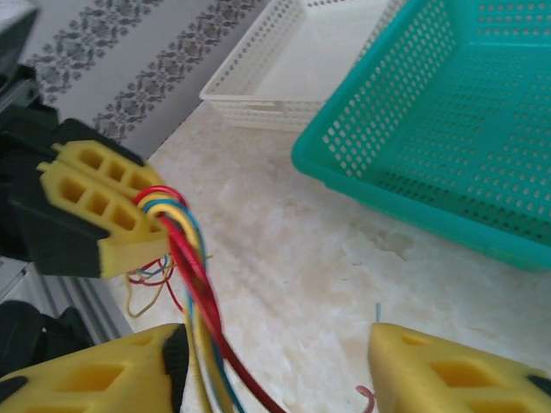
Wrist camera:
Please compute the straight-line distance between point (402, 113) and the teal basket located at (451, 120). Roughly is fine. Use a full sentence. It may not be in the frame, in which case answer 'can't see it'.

The estimated distance from the teal basket located at (451, 120) to point (402, 113) is 2 inches.

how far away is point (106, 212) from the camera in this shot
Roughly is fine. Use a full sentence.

From where the picture was taken, point (106, 212) is about 6 inches away.

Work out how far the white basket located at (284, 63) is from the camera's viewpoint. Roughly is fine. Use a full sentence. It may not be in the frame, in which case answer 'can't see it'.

The distance from the camera to the white basket located at (284, 63) is 26 inches.

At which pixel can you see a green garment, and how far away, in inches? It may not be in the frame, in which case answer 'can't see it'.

can't see it

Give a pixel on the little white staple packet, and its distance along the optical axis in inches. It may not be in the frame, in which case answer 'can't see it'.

can't see it

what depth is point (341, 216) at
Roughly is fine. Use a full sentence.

From the viewpoint of this photo, point (341, 216) is 16 inches away.

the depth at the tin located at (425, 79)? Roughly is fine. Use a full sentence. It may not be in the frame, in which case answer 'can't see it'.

can't see it

